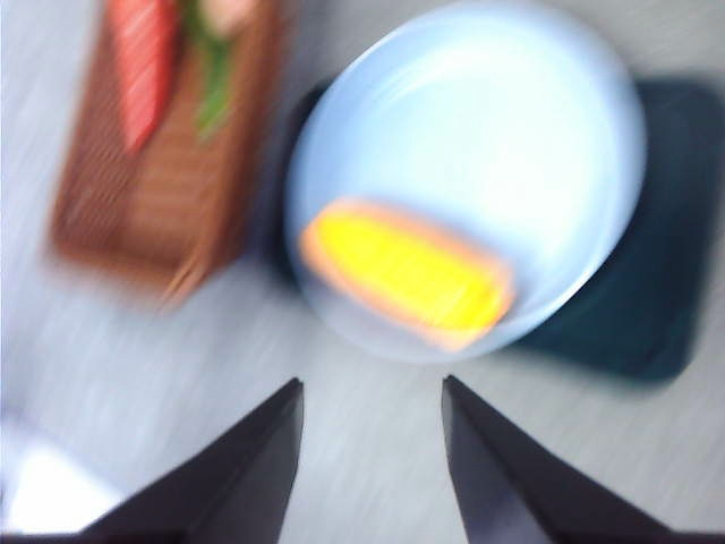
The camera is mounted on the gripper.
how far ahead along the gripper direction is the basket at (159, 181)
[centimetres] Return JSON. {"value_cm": 33.6}
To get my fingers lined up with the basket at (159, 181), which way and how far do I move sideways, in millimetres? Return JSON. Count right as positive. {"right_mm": -183}
